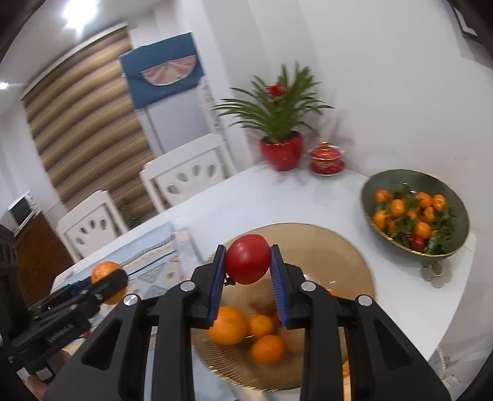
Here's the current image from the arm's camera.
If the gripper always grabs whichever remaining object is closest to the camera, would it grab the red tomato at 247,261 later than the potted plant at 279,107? no
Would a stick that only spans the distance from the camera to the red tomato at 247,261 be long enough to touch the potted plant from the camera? no
